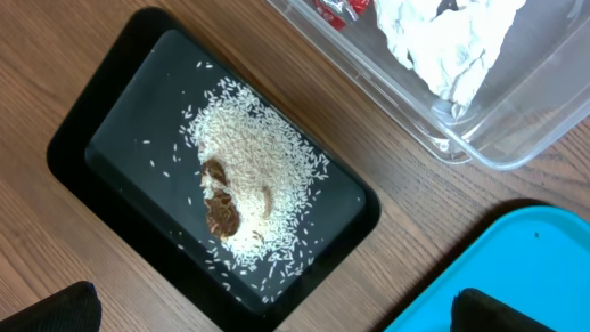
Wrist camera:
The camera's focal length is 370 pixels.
> What distance separates the surface at (505, 58) from the surface at (43, 195)?
0.462 metres
> Give an estimate of the distance between the surface at (193, 180) and the surface at (56, 78).
It's about 0.178 metres.
> How far back from the lens is the surface at (43, 195)?
Somewhere near 0.383 metres.
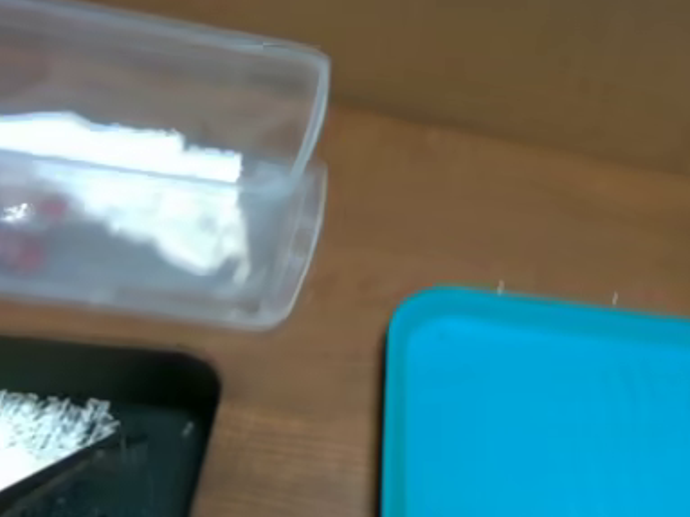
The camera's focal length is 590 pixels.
> What distance separates the surface at (224, 348) from the surface at (528, 516)?
0.197 metres
> Give an estimate of the distance between the surface at (206, 249) and the surface at (532, 173).
It's about 0.345 metres.
> How far back from the lens is the surface at (528, 516)?
Somewhere near 0.297 metres.
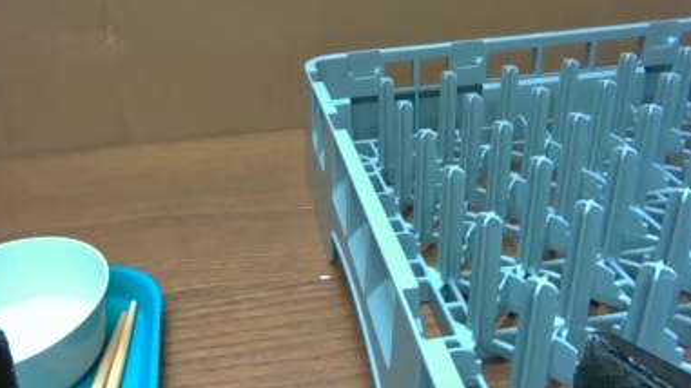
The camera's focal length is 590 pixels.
> What distance separates the surface at (298, 60) from the surface at (202, 20)?
0.104 metres
> Give an estimate of the distance between the surface at (187, 104) and the surface at (144, 327).
It's about 0.301 metres.
> How far back from the lens is the surface at (144, 327)?
Somewhere near 0.358 metres.
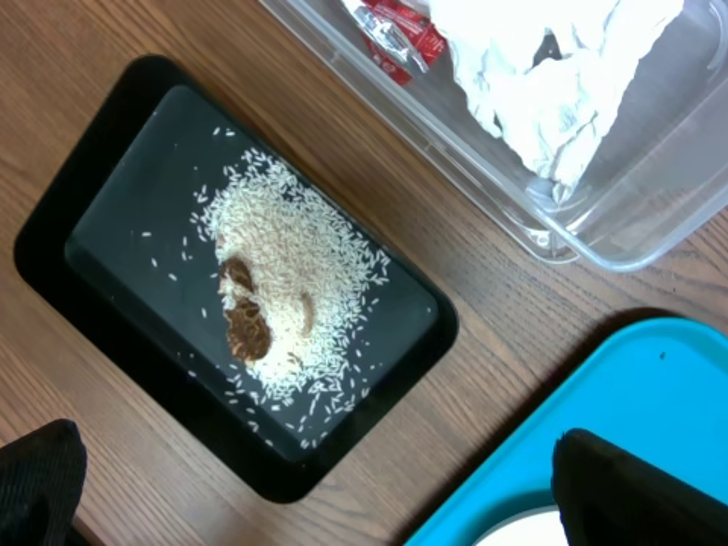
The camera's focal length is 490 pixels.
> What distance separates the surface at (684, 363) from the surface at (146, 426)?
0.383 metres
> Give an estimate of the distance between the surface at (370, 94) and the surface at (94, 205).
It's about 0.218 metres.
> How far back from the lens is the surface at (26, 90)?
Somewhere near 0.348 metres.
